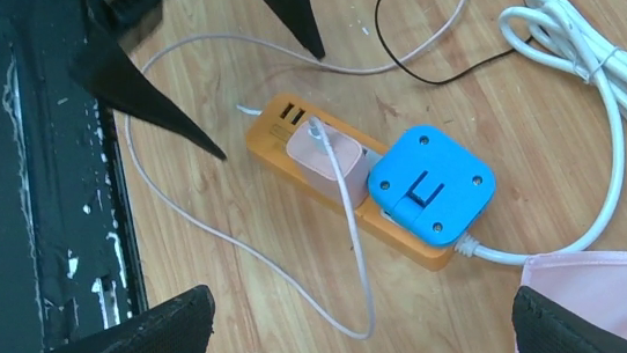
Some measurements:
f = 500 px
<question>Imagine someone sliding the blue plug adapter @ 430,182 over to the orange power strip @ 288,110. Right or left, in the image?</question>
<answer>left</answer>
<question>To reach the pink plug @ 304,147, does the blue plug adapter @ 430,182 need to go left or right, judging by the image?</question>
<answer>left</answer>
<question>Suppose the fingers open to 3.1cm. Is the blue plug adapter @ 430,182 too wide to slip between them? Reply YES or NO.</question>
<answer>YES</answer>
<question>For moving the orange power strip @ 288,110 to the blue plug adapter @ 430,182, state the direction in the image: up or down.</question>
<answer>down</answer>
